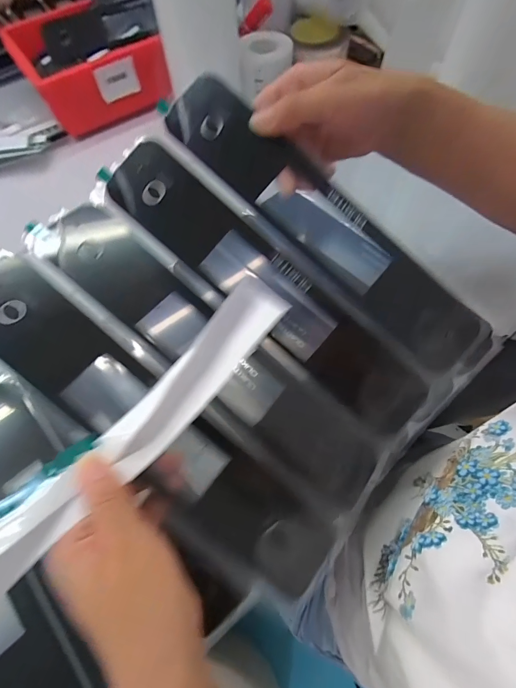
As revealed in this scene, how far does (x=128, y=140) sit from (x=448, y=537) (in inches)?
24.65

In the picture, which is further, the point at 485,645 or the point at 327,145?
the point at 327,145

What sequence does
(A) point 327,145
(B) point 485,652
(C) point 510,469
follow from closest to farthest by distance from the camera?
(B) point 485,652, (C) point 510,469, (A) point 327,145

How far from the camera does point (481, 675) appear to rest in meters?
0.128

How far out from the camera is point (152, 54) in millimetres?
535

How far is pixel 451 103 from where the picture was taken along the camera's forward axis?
286 mm

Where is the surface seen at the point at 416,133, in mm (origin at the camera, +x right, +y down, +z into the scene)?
(134, -175, 295)

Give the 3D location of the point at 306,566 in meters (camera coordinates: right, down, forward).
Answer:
(0.033, 0.158, 0.213)

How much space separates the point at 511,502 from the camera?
0.629ft

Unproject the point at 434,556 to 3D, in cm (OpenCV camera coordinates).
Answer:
(10.8, 13.4, 19.1)

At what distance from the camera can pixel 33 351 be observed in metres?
0.305

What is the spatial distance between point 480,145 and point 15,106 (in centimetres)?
74.3

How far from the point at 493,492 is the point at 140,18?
787 mm

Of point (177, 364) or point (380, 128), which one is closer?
point (177, 364)

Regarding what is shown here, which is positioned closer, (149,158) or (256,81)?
(149,158)

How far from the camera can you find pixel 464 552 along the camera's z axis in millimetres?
182

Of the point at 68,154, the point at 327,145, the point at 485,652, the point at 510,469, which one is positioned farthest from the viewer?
the point at 68,154

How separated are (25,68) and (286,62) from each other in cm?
40.8

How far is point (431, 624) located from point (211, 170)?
1.122 feet

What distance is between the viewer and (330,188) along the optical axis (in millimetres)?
279

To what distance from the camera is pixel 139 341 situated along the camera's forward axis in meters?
0.241

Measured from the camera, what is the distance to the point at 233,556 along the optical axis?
0.207 meters

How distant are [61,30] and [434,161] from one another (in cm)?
63.7
